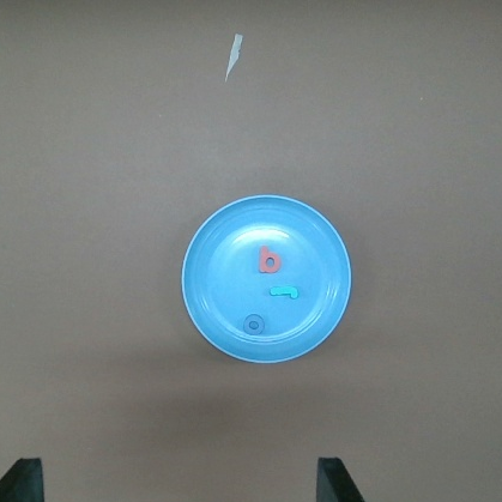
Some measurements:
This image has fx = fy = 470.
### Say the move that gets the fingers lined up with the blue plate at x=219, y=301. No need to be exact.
Adjust 2 cm to the right and 2 cm up.

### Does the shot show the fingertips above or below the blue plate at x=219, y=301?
In the shot, the fingertips are below the blue plate at x=219, y=301.

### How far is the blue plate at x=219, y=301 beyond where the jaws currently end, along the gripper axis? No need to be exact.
Looks like 41 cm.

